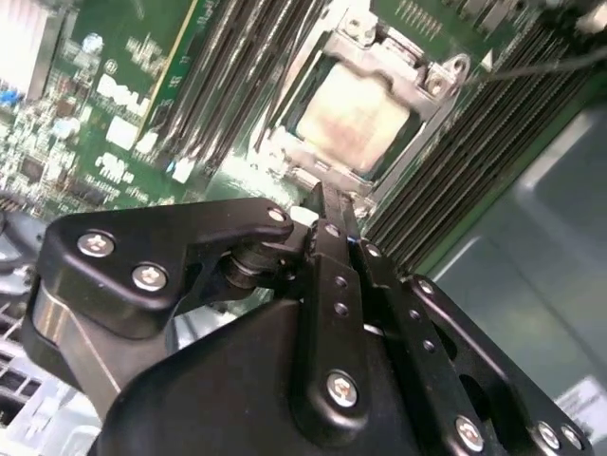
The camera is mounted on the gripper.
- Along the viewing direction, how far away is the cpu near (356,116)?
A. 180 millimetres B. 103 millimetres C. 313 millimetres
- A
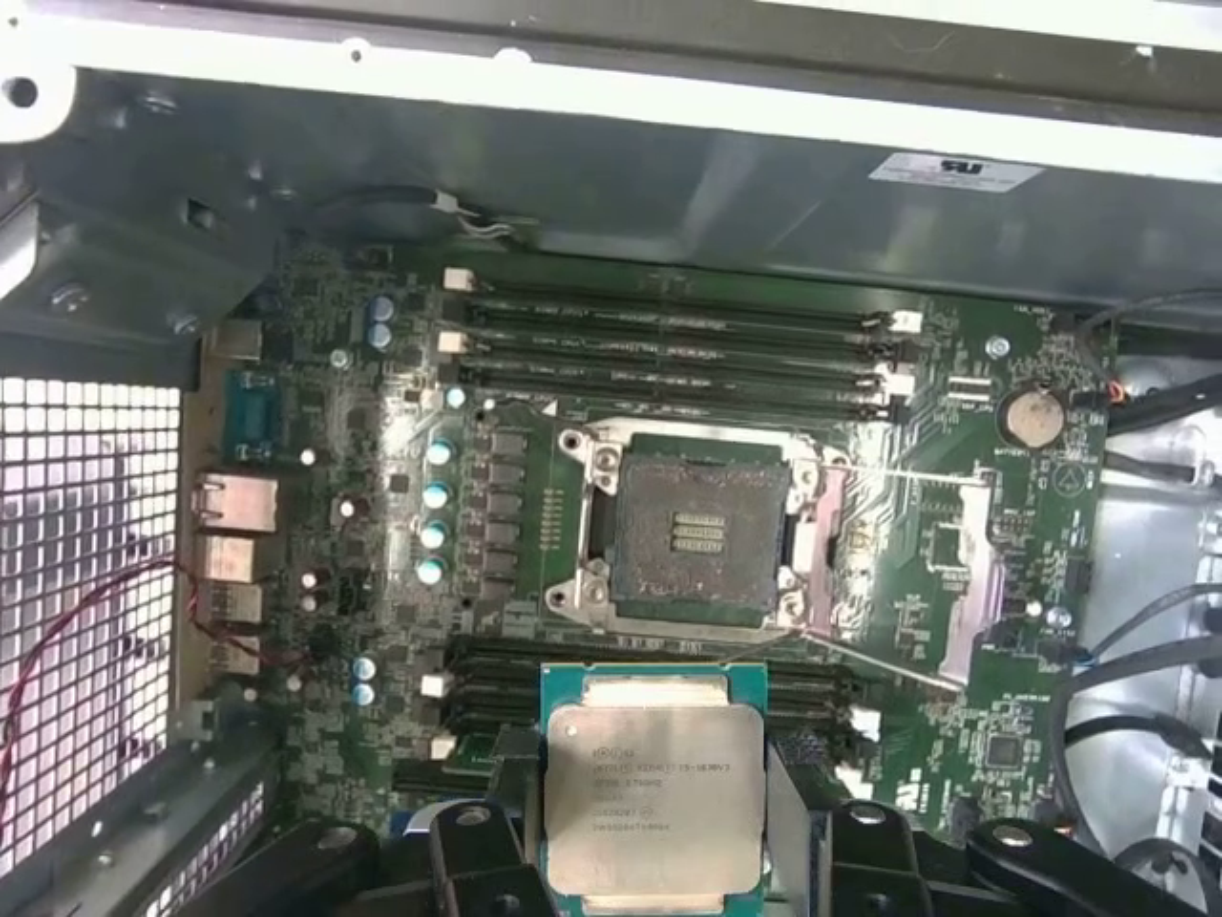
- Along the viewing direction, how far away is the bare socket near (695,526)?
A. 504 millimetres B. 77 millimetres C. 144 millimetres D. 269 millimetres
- D
